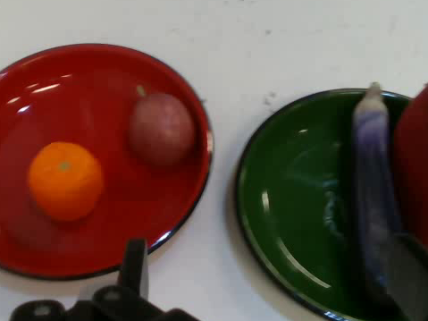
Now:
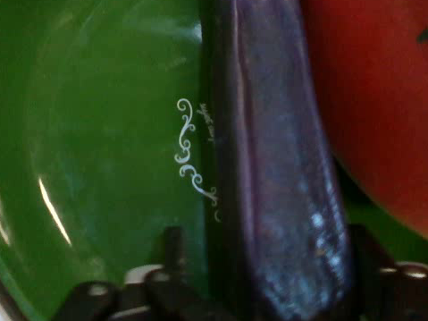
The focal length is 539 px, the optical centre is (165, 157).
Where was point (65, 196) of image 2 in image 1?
[277, 217]
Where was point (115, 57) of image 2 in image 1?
[303, 163]
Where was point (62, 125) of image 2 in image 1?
[278, 188]
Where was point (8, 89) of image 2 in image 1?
[258, 170]
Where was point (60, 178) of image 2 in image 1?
[275, 210]
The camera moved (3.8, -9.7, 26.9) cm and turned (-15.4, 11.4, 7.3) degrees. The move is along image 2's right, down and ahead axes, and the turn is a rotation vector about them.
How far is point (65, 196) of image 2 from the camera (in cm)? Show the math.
In image 1: (277, 217)
Lens distortion: small
Without the rotation = (277, 217) rotated by (15.4, -11.4, -7.3) degrees = (166, 64)
Shift in y = 64 − 196 = -132 px
Pixels from centre = 64 − 157 = -93 px
Depth = (focal length × move down − pixels from centre × move ahead) ÷ shift = (539 × (-9.7) − (-93) × 26.9) ÷ (-132) = (-5228.3 − (-2501.7)) ÷ (-132) = -2726.6 ÷ (-132) = 20.7 cm
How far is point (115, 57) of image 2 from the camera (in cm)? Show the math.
In image 1: (303, 163)
Lens distortion: small
Without the rotation = (303, 163) rotated by (15.4, -11.4, -7.3) degrees = (186, 6)
Shift in x = 186 − 115 = 71 px
Pixels from centre = 186 − 165 = 21 px
Depth = (focal length × move right − pixels from centre × move ahead) ÷ shift = (539 × 3.8 − 21 × 26.9) ÷ 71 = (2048.2 − 564.9) ÷ 71 = 1483.3 ÷ 71 = 20.9 cm
